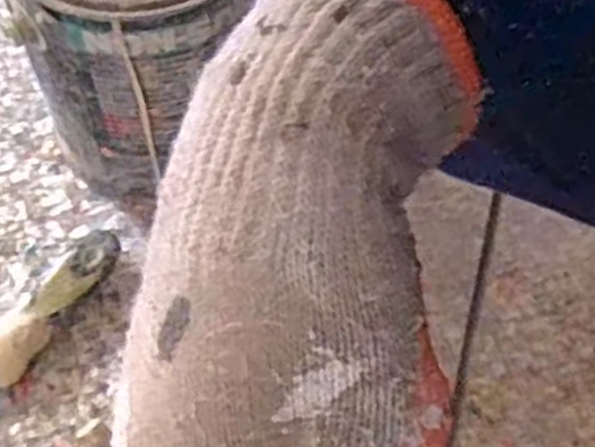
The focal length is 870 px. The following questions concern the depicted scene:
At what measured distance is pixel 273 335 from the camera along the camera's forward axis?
176 millimetres

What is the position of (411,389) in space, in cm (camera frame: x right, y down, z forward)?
(2.4, 3.5, 18.5)

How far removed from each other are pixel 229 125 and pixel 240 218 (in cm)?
2.1

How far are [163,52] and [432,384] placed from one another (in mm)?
318

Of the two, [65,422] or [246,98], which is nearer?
[246,98]

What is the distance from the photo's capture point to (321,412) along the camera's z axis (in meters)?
0.179

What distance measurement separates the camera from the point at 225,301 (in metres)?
0.179

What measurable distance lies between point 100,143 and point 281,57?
0.376m

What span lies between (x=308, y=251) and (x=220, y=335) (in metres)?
0.025

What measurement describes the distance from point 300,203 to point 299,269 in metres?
0.013

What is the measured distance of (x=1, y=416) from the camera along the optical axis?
0.524 meters

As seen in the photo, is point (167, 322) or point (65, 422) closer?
point (167, 322)

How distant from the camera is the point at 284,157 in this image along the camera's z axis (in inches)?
7.06

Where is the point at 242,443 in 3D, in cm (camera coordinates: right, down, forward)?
(-1.1, 4.5, 18.0)

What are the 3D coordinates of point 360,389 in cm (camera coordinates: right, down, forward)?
(1.2, 3.4, 18.0)

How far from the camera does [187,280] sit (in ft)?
0.612

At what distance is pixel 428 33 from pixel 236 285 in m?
0.070

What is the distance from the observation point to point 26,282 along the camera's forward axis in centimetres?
56.6

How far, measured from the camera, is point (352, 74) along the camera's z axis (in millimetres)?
184

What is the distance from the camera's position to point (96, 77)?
48.4cm
